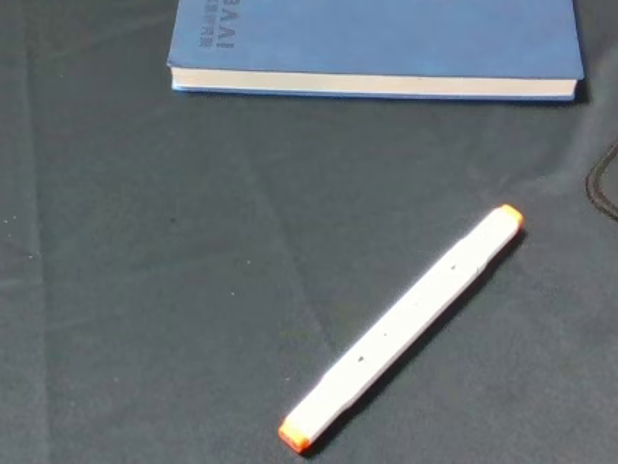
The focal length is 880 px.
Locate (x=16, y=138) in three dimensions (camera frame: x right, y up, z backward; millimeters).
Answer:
(-137, 44, -414)

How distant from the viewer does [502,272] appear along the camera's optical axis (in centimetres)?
36.5

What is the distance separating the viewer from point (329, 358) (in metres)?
0.339

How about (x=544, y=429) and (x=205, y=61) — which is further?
(x=205, y=61)

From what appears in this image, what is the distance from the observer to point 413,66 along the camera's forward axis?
408mm

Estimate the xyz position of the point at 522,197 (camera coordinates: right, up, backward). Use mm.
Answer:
(91, 15, -382)

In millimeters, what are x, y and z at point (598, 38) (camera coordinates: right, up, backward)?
(136, 91, -427)

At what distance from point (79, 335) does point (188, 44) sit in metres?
0.148

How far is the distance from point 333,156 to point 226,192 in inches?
2.04

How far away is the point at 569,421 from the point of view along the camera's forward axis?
0.331m

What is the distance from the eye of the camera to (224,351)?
0.347 m

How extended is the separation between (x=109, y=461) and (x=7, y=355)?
0.063 meters

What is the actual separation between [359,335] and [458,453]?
0.187 feet

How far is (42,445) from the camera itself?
33.0cm

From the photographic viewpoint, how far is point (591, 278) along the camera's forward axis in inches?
14.37

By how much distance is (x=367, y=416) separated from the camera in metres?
0.330

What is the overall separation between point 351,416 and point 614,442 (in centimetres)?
9.5

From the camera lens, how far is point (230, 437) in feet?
1.078

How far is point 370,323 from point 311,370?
30 millimetres

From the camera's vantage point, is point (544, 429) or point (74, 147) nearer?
point (544, 429)
